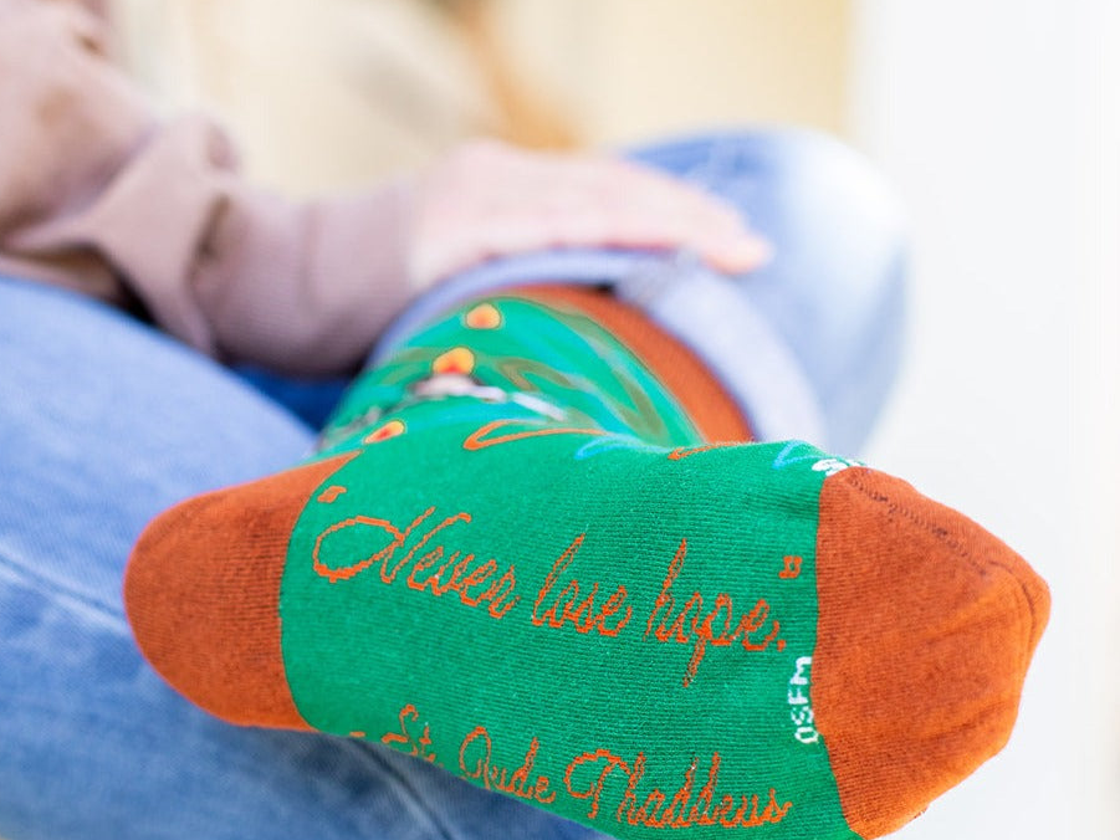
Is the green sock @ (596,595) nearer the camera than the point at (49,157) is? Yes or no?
yes
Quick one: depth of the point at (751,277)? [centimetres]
Roughly 79.8 centimetres.
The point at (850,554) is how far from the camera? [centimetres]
It's about 52.2 centimetres away.
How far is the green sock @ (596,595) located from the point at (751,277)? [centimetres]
28.1 centimetres
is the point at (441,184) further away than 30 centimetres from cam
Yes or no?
yes
